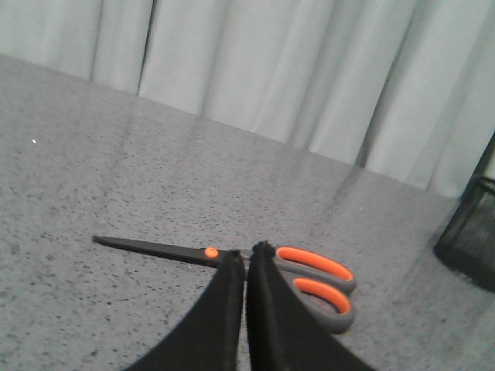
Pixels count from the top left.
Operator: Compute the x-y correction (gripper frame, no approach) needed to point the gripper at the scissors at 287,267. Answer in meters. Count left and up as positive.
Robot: -0.033, -0.101
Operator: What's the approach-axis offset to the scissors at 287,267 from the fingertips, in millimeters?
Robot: 151
